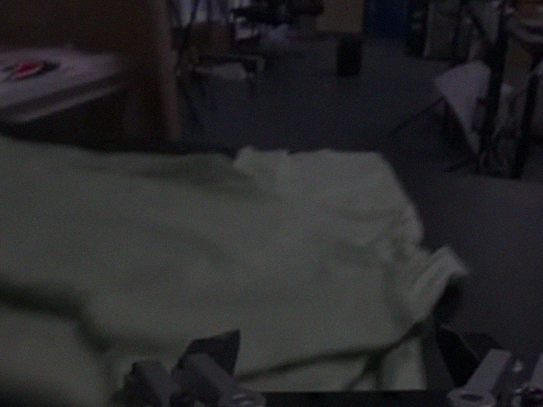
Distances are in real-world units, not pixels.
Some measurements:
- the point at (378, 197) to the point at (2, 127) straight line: 20.1 inches
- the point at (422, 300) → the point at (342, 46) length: 205.2 inches
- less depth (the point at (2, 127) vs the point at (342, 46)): the point at (2, 127)
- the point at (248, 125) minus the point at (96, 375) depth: 131.6 inches
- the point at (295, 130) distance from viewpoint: 138.5 inches
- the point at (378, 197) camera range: 19.6 inches
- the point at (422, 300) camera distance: 12.9 inches
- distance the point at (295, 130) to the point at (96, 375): 129.7 inches
